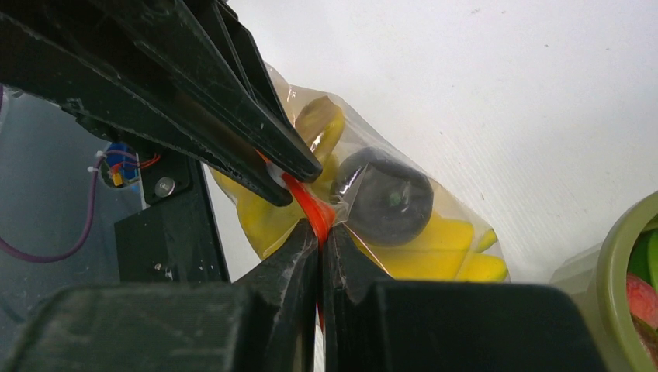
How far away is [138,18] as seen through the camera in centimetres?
9.4

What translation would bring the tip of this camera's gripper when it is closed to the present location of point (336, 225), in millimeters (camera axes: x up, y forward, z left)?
(2, -16, -6)

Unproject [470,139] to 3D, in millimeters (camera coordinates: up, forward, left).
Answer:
(53, 394, -170)

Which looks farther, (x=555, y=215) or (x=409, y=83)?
(x=409, y=83)

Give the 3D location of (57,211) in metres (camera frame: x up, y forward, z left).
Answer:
(-0.040, 0.490, 0.398)

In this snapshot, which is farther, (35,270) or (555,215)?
(35,270)

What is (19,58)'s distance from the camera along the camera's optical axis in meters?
0.090

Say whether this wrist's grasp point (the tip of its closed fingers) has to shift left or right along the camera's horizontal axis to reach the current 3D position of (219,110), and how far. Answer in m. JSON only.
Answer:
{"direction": "left", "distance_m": 0.035}

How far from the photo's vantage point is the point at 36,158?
1.769 ft

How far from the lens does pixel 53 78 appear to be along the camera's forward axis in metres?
0.096

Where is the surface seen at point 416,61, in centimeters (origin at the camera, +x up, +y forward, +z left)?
(16.6, 45.0, -12.1)

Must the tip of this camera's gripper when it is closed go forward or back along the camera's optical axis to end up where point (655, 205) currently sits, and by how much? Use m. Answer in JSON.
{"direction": "forward", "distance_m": 0.032}

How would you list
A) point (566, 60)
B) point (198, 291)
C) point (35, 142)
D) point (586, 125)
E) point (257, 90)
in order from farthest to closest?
point (35, 142) > point (566, 60) > point (586, 125) > point (257, 90) > point (198, 291)

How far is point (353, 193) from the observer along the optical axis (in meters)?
0.170

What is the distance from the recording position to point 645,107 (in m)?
0.364

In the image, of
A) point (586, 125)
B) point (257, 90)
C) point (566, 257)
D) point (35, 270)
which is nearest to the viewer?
point (257, 90)

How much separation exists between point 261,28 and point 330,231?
50.6cm

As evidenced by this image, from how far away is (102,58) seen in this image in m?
0.097

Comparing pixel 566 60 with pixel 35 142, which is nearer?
pixel 566 60

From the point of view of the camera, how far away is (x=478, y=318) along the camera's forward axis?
0.103 feet

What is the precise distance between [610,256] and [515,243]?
0.172 metres

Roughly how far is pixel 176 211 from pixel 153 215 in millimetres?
36

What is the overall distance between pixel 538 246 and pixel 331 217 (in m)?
0.297

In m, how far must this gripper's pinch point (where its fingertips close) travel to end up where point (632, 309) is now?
0.241

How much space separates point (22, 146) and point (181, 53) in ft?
2.126

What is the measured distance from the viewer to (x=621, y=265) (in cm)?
17.5

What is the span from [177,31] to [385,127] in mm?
347
